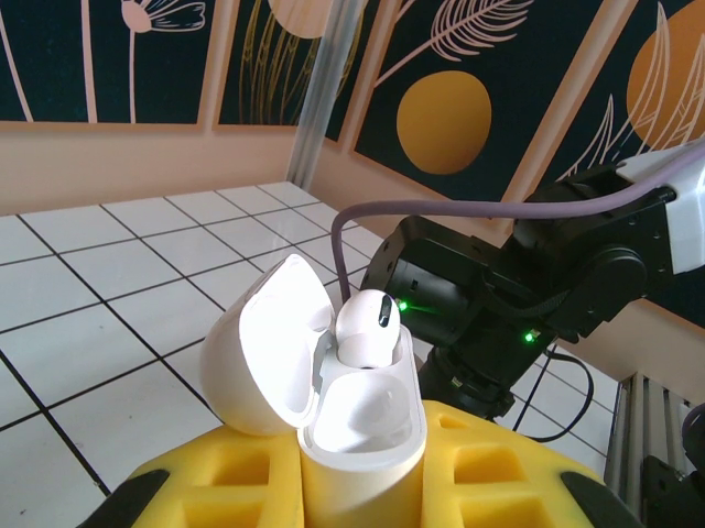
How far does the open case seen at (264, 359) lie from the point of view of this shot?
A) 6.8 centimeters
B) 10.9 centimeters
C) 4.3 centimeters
A
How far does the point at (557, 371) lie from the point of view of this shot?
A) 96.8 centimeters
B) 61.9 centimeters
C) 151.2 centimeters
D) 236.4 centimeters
B
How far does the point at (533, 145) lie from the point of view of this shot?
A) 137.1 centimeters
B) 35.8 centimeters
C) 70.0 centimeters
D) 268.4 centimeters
C
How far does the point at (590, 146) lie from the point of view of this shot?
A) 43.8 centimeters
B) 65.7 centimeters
B
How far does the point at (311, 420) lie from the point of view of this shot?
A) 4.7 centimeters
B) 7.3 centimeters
B
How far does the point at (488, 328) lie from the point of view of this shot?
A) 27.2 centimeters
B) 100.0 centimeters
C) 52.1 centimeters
A
